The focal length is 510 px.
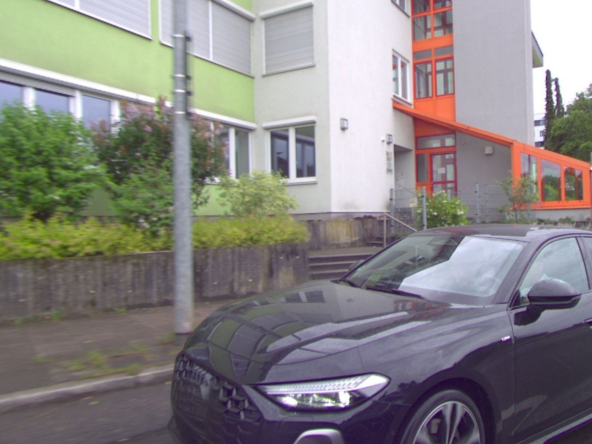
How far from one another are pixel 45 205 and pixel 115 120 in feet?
8.30

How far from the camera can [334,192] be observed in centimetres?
1413

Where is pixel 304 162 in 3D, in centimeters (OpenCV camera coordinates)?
(33, -203, 1799)

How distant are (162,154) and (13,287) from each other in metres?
3.75

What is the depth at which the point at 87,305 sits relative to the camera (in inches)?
283

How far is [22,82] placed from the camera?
989 cm

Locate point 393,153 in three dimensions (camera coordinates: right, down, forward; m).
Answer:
(3.52, -2.36, 17.76)

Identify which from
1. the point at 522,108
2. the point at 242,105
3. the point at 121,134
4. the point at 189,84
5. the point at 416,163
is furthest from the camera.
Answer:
the point at 416,163

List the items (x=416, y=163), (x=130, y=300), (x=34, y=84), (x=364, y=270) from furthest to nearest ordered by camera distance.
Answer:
(x=416, y=163) > (x=34, y=84) > (x=130, y=300) > (x=364, y=270)

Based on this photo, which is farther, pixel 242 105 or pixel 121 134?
pixel 242 105

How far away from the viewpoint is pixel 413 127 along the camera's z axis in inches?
764

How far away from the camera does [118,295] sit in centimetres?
744

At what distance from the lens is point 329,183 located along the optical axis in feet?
46.1

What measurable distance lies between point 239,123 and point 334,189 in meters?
3.36

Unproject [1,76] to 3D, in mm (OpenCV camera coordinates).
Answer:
(-5264, -2537, 9621)

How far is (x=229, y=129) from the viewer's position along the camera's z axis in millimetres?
14775

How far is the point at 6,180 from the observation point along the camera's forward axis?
7962 millimetres

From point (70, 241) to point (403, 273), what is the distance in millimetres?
4866

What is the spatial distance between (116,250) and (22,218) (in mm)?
1241

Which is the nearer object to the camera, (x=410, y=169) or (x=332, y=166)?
(x=332, y=166)

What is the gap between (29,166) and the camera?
25.2 ft

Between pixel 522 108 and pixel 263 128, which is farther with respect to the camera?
pixel 522 108

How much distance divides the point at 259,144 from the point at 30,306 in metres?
9.44
